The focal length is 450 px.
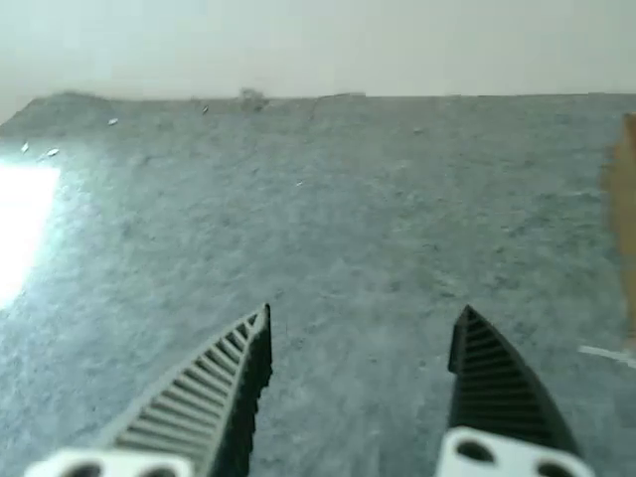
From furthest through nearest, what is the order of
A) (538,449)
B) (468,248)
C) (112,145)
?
(112,145)
(468,248)
(538,449)

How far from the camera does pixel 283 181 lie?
354 millimetres

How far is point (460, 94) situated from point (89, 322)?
1.281 feet

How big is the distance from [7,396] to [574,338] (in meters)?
0.308

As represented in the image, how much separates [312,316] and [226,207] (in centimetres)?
12.4

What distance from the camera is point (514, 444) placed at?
0.240 ft

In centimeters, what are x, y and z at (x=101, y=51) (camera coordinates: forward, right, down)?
(51.8, -24.7, -21.9)

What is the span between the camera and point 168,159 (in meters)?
0.395

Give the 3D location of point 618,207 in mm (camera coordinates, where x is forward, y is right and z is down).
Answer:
(287, 193, -22)

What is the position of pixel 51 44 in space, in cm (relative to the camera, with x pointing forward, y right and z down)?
(52.4, -31.0, -23.0)

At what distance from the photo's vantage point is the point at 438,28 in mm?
421

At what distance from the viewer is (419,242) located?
0.294m

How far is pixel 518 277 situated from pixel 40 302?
301 millimetres

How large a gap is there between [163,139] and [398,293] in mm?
277

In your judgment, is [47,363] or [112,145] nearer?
[47,363]

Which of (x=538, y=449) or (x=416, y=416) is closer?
(x=538, y=449)

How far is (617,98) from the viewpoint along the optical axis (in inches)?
15.22

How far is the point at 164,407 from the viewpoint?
8.7 cm

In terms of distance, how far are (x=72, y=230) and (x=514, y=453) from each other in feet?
1.144

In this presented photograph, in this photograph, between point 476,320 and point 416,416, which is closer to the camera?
point 476,320

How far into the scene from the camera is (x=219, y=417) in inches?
3.36

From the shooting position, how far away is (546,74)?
42.7 cm

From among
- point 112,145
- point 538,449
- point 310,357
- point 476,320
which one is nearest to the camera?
point 538,449
